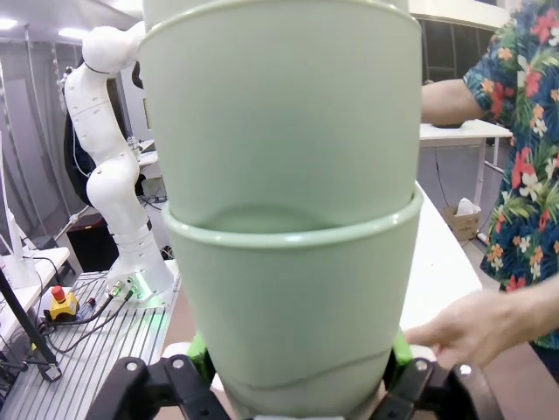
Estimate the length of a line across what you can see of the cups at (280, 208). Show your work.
Physical size: about 6.8 cm
Endpoints: (164, 210), (420, 207)
Size in pixels = sqrt((420 - 164)^2 + (210 - 207)^2) = 256 px
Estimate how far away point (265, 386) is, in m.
0.09
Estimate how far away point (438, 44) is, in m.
4.90
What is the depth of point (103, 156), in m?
0.69
